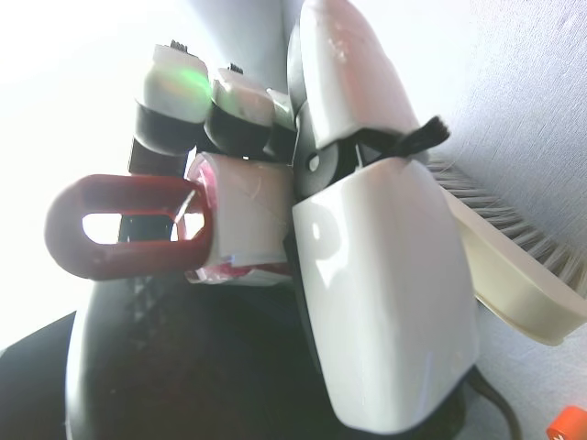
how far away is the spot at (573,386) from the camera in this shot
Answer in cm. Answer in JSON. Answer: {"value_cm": 23}
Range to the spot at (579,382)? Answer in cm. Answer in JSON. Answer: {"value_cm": 22}
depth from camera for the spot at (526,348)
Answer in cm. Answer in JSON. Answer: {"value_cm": 26}
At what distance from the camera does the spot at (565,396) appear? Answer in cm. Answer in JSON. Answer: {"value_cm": 24}
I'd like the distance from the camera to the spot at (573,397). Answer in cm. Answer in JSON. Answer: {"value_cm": 23}
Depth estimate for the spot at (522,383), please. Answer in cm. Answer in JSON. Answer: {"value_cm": 28}
